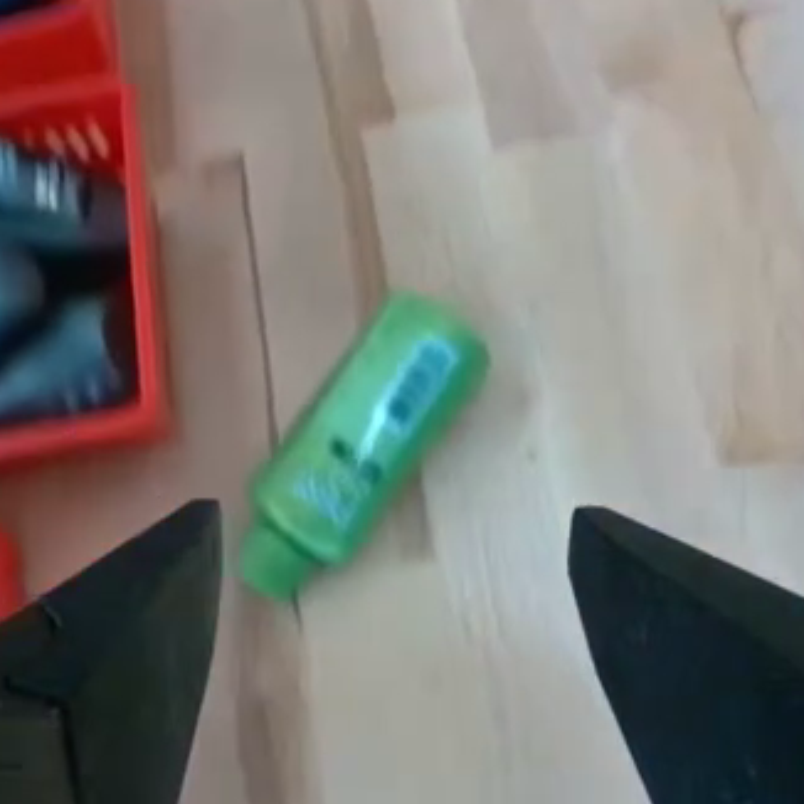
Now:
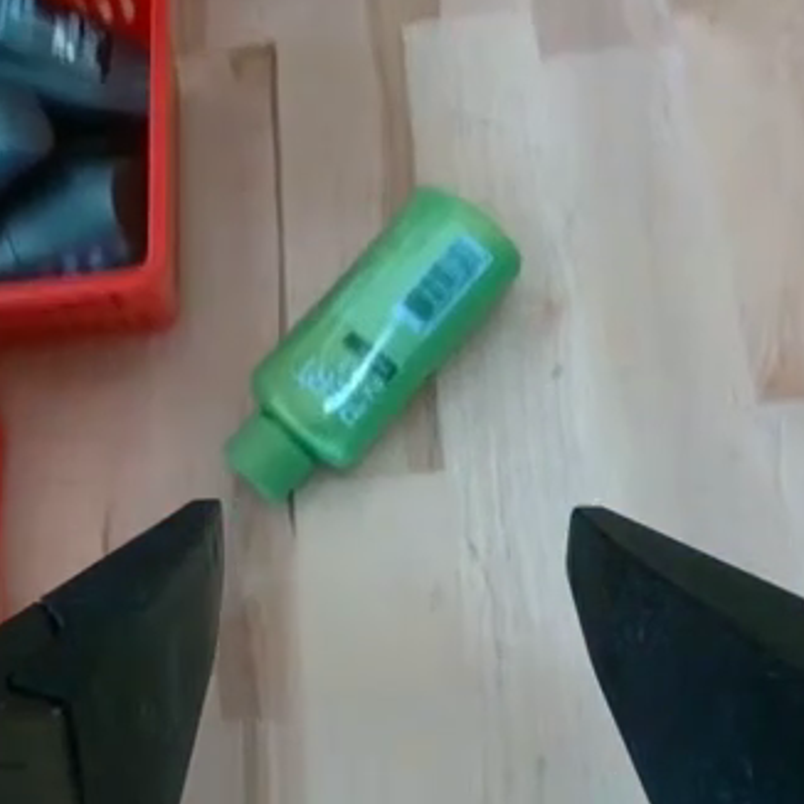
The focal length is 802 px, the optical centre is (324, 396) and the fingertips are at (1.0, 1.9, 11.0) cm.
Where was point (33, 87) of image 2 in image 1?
[21, 239]
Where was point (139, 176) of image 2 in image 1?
[126, 306]
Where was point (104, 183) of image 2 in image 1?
[94, 320]
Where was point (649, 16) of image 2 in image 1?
[589, 100]
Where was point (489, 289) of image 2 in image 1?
[461, 386]
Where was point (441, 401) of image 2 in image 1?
[427, 494]
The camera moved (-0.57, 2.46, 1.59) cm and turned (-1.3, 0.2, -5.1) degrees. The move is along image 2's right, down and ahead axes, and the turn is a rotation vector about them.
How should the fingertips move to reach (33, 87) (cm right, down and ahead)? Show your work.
In image 1: (21, 239)
Lens distortion: small
Corrected for the turn = (21, 239) rotated by (1.3, -0.2, 5.1) degrees = (32, 193)
Shift in y = 193 - 87 = 106 px
Pixels from centre = 193 - 396 = -203 px
Depth = (focal length · move down - pixels from centre · move ahead) / shift = (802 · 2.46 - (-203) · 1.59) / 106 = (1972.92 - (-322.77)) / 106 = 2295.69 / 106 = 21.7 cm
Right of the camera = (x - centre x) · depth / focal length = (33 - 324) · 21.7 / 802 = -7.9 cm
Down from the camera = (y - centre y) · depth / focal length = (87 - 396) · 21.7 / 802 = -8.4 cm
From the fingertips = (right, down, depth) - fingertips = (-7.9, -8.4, 21.7) - (1.0, 1.9, 11.0) = (-8.9, -10.3, 10.7) cm
Between the fingers? no
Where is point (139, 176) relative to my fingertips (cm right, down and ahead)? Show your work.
In image 1: (126, 306)
Lens distortion: small
Corrected for the turn = (126, 306) rotated by (1.3, -0.2, 5.1) degrees = (132, 270)
Shift in y = 270 - 176 = 94 px
Pixels from centre = 270 - 396 = -126 px
Depth = (focal length · move down - pixels from centre · move ahead) / shift = (802 · 2.46 - (-126) · 1.59) / 94 = (1972.92 - (-200.34)) / 94 = 2173.26 / 94 = 23.1 cm
Right of the camera = (x - centre x) · depth / focal length = (139 - 324) · 23.1 / 802 = -5.3 cm
Down from the camera = (y - centre y) · depth / focal length = (176 - 396) · 23.1 / 802 = -6.3 cm
From the fingertips = (right, down, depth) - fingertips = (-5.3, -6.3, 23.1) - (1.0, 1.9, 11.0) = (-6.3, -8.2, 12.1) cm
Between the fingers? no
